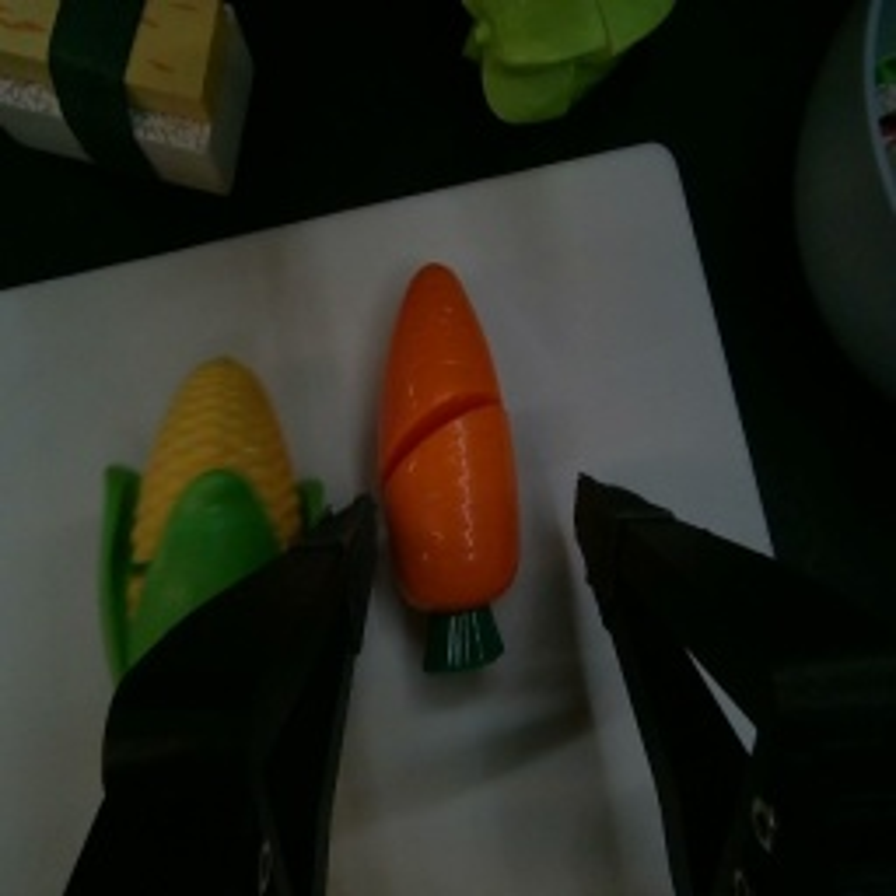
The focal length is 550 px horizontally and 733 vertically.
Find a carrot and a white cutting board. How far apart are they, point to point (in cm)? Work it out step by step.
Carrot: pixel (446, 449), depth ≈ 12.9 cm
White cutting board: pixel (526, 771), depth ≈ 14.6 cm
Gap in the image plane ≈ 6.8 cm
Depth gap = 14.6 − 12.9 = 1.7 cm
Total distance = √(gap in the image plane² + depth gap²) = √(6.8² + 1.7²) = 7.0 cm
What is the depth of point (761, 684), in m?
0.073
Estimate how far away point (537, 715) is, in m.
0.149
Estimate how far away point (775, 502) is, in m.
0.165
